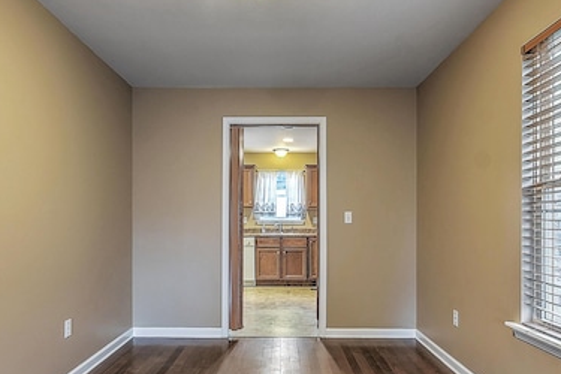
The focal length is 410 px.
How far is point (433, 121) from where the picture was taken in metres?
3.55

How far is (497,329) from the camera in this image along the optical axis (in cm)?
237

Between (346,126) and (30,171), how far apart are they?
263cm

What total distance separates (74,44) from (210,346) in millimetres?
2578

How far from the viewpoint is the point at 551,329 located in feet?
6.41

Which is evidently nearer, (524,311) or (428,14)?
(524,311)

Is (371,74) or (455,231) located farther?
(371,74)

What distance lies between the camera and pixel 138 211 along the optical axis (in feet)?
12.8

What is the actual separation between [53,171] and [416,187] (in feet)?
9.85

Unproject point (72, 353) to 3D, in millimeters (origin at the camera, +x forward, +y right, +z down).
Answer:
(2698, -1415, 1143)

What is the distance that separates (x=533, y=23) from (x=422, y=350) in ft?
8.29

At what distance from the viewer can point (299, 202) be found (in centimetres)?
764

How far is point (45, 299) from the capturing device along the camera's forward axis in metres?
2.42

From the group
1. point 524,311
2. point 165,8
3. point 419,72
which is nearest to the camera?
point 524,311

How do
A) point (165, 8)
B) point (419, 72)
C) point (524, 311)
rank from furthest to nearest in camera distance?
point (419, 72) → point (165, 8) → point (524, 311)

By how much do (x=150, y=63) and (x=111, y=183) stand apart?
1015 millimetres

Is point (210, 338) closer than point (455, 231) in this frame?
No

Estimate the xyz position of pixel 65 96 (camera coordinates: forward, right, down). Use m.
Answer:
(2.79, -1.41, -0.57)

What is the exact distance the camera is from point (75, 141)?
289 centimetres

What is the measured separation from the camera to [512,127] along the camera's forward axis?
2339 mm

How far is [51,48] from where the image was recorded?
2655 mm

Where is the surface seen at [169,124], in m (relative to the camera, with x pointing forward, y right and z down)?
(3.97, -1.04, -0.56)

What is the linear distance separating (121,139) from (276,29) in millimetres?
1755
